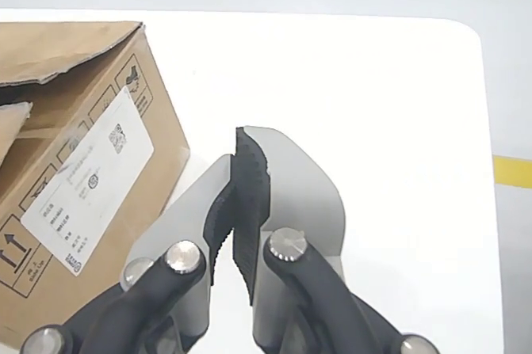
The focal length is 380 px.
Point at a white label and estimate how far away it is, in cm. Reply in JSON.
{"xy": [69, 216], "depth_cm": 26.1}
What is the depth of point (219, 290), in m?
0.325
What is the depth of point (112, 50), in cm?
28.6
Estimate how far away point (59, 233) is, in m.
0.254
